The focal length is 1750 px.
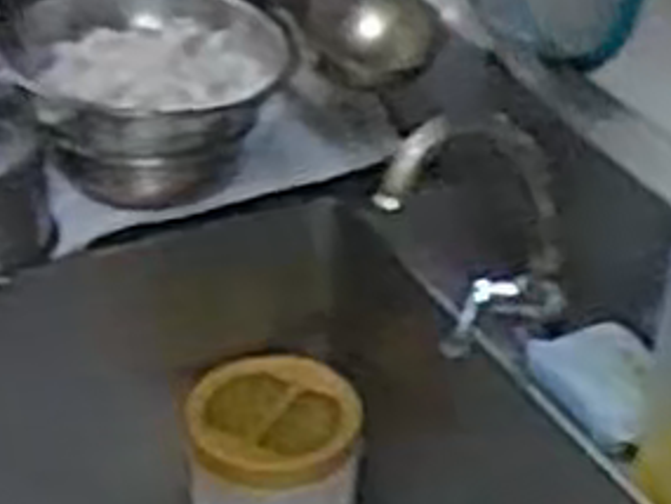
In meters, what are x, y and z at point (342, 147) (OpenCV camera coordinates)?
(0.006, -0.093, 1.569)

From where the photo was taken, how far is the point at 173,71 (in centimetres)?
155.2

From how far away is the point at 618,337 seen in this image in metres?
1.341

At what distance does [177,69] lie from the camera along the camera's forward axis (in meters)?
1.552

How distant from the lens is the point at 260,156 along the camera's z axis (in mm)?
1534

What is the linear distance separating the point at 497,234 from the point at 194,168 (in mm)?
268

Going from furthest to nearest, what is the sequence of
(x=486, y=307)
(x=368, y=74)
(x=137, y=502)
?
(x=137, y=502) > (x=368, y=74) > (x=486, y=307)

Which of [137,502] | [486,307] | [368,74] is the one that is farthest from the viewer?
[137,502]

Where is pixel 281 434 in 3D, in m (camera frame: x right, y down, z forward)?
(-0.051, 0.170, 1.631)

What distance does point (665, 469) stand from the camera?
1234 mm

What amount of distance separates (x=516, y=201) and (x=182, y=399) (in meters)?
0.396

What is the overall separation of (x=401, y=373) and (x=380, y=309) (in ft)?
0.252

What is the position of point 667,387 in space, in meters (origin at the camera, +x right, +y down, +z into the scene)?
(0.225, 0.092, 1.201)

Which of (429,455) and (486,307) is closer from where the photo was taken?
(486,307)

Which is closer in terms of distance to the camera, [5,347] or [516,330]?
[516,330]

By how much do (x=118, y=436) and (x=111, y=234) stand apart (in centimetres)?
20.8

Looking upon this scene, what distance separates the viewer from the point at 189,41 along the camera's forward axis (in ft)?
5.228

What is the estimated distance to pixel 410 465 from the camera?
1.722m

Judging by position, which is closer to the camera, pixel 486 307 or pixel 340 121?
pixel 486 307

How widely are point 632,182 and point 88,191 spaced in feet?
1.524

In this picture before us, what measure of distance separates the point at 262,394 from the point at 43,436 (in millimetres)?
206

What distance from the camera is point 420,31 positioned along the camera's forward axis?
4.887 ft

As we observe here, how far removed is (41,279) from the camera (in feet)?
4.948
